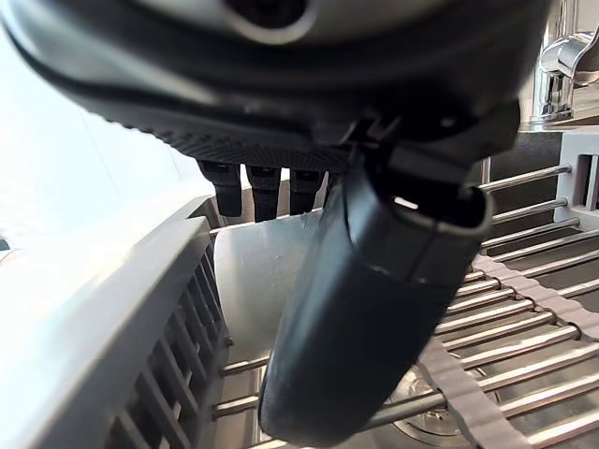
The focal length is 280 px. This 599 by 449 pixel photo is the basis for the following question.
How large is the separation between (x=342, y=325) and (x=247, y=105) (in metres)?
0.05

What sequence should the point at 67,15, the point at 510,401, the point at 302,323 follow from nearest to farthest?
the point at 67,15 → the point at 302,323 → the point at 510,401

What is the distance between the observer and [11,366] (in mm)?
88

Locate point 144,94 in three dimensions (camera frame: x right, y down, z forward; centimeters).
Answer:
(-2.8, -2.3, 4.7)

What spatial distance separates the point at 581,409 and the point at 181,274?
0.555 ft

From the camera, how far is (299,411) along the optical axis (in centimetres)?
7.4

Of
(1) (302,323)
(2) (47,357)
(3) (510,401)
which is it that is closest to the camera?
(1) (302,323)

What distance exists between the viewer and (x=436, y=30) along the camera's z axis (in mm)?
40

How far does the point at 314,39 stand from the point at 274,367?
73 millimetres

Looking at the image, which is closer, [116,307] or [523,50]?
[523,50]

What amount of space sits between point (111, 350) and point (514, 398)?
0.495 feet

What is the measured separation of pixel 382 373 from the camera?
64mm

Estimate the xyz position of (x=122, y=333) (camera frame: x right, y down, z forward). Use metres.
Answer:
(-0.059, 0.030, 0.087)

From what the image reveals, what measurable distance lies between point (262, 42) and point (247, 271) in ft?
0.29

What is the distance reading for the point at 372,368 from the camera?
0.06m

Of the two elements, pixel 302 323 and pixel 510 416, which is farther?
pixel 510 416

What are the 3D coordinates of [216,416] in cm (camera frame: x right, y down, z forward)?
(-4.1, 7.7, 12.1)

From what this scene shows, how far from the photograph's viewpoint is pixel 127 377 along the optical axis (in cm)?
8.6

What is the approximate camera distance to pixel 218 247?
0.404 feet

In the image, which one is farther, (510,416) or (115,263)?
(115,263)

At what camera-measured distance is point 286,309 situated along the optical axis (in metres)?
0.07

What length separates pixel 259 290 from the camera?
4.50 inches
